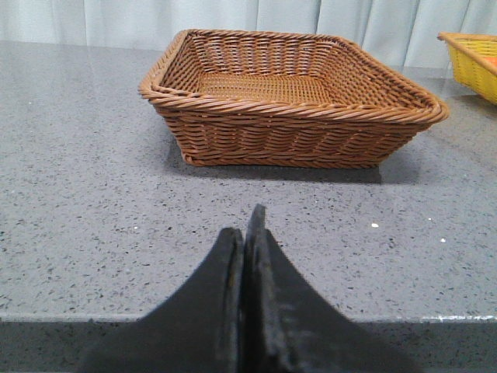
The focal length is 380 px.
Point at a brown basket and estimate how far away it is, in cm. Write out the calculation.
Position in the image: (287, 132)
Endpoints: (142, 97), (441, 100)
Size in pixels = √((441 - 142)² + (100 - 97)²) = 299 px
Actual size ≈ 23.2 cm
Distance from the camera = focal length × actual size / size in pixels = 380 × 23.2 / 299 = 29.5 cm
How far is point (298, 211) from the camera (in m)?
0.27
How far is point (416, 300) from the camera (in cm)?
20.3
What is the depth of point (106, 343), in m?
0.06
